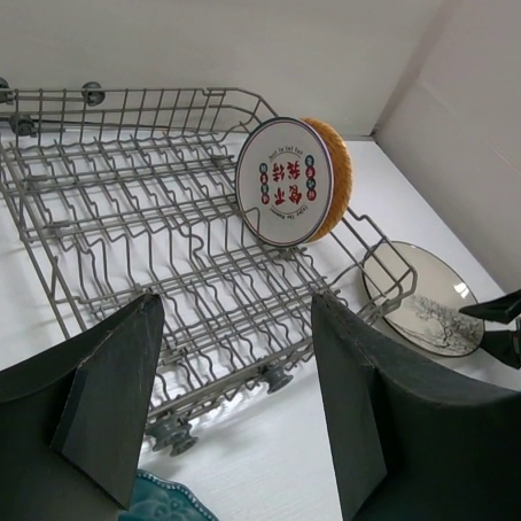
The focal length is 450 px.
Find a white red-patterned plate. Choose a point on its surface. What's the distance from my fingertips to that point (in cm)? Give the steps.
Where the fingertips would meet: pixel (234, 301), depth ≈ 14.9 cm
White red-patterned plate: pixel (284, 165), depth ≈ 62.6 cm
Ahead = object depth - fingertip depth = 62.6 - 14.9 = 47.7 cm
Right of the fingertips ≈ 5.0 cm
Down from the fingertips ≈ -13.6 cm
Total distance = sqrt(ahead^2 + right^2 + down^2) = sqrt(47.7^2 + 5.0^2 + (-13.6)^2) = 49.9 cm
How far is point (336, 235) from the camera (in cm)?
74.4
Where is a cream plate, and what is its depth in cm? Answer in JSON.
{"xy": [428, 320], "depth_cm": 67.6}
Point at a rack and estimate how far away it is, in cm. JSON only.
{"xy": [115, 177], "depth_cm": 64.0}
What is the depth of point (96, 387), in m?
0.09
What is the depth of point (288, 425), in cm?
49.6
